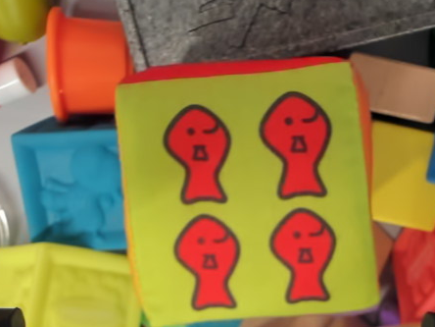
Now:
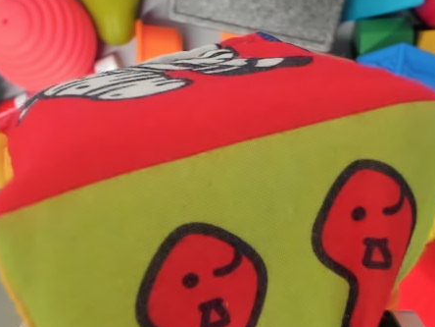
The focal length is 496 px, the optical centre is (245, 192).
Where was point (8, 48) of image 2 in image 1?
out of view
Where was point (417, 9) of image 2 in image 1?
out of view
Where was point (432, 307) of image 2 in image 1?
out of view
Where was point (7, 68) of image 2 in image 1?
out of view
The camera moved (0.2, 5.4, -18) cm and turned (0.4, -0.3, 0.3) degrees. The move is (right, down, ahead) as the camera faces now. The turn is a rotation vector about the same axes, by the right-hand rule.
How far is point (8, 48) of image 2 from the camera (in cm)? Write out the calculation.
In image 1: out of view, so can't triangulate
Depth by eye ≈ 35.6 cm
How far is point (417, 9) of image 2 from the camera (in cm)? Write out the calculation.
In image 1: out of view, so can't triangulate
Depth by eye ≈ 38.6 cm
